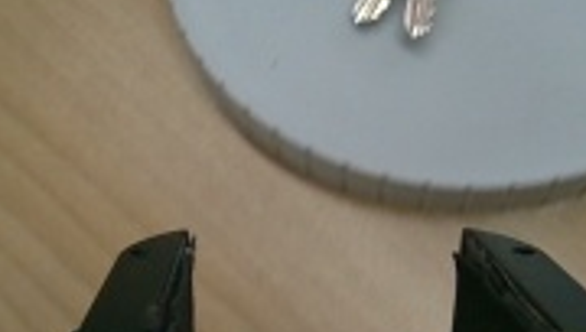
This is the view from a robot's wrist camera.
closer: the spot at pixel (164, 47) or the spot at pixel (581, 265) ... The spot at pixel (581, 265)
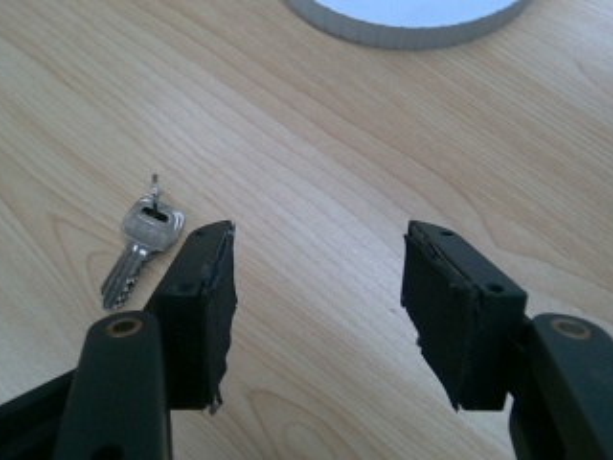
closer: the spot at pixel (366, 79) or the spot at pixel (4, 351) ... The spot at pixel (4, 351)
